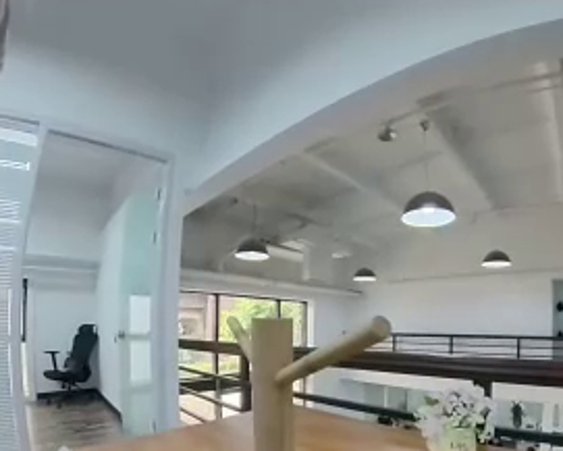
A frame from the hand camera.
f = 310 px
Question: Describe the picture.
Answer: A wooden stand with angled pegs and a pot of flowers are on a wooden surface in a bright, white upper-level space with railings, hanging lamps and an office chair in a side room.

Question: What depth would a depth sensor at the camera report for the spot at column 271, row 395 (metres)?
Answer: 0.14 m

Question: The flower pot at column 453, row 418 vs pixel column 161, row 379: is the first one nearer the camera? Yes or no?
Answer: yes

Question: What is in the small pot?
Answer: Flowers

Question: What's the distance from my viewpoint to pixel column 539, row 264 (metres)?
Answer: 5.46 m

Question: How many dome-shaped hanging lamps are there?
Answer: Four lamps

